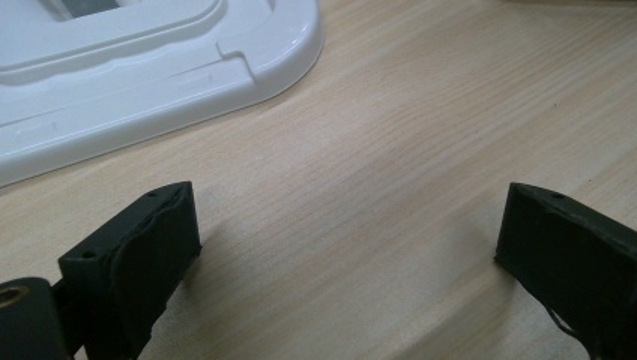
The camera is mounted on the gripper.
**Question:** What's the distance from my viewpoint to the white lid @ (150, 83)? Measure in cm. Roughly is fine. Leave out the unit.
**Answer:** 12

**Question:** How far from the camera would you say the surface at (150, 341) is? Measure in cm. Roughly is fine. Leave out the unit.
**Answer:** 9

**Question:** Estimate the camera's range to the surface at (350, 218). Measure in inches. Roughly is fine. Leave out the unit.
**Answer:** 4

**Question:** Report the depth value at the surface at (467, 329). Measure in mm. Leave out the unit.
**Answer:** 88

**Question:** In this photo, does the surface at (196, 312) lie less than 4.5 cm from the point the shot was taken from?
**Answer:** no

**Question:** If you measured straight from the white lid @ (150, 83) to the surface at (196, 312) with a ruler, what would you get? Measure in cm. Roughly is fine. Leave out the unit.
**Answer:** 8

